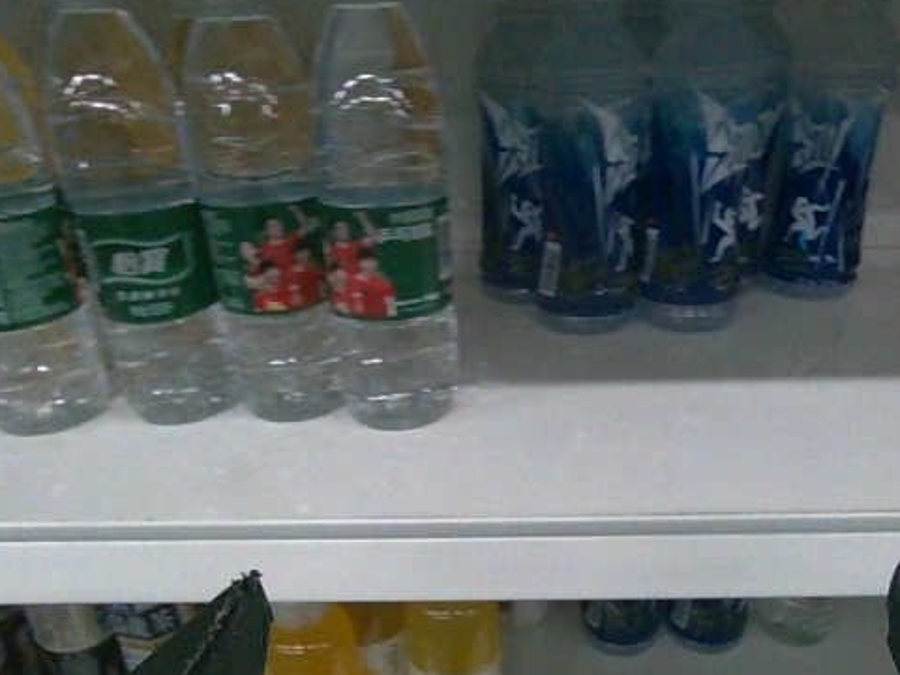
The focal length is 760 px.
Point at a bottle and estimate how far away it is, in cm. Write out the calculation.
Position in the image: (381, 132)
Endpoints: (323, 203), (445, 195)
Size in pixels = sqrt((445 - 323)^2 + (203 - 195)^2) = 122 px
Physical size ≈ 5.6 cm
Distance from the camera = focal length * physical size / size in pixels = 760 * 5.6 / 122 = 34.9 cm
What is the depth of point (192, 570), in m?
0.331
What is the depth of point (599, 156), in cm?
45.9
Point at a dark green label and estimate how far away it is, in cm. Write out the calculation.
Position in the image: (147, 257)
Endpoints: (92, 274), (206, 251)
Size in pixels = sqrt((206 - 92)^2 + (274 - 251)^2) = 116 px
Physical size ≈ 5.4 cm
Distance from the camera = focal length * physical size / size in pixels = 760 * 5.4 / 116 = 35.4 cm
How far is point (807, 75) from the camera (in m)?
0.498
